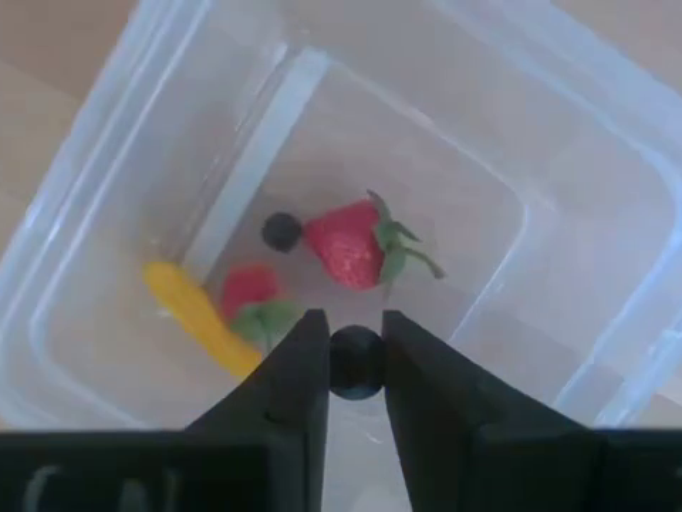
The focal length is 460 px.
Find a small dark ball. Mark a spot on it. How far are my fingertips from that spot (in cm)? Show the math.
Where the fingertips would meet: pixel (364, 332), depth ≈ 10.9 cm
Small dark ball: pixel (282, 232), depth ≈ 18.6 cm
Ahead = object depth - fingertip depth = 18.6 - 10.9 = 7.7 cm
Right of the fingertips ≈ -2.6 cm
Down from the fingertips ≈ -2.7 cm
Straight-line distance = √(ahead² + right² + down²) = √(7.7² + (-2.6)² + (-2.7)²) = 8.6 cm
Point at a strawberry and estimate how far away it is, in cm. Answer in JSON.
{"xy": [354, 236], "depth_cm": 16.5}
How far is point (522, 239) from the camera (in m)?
0.19
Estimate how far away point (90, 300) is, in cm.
19.3
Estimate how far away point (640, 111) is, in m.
0.18
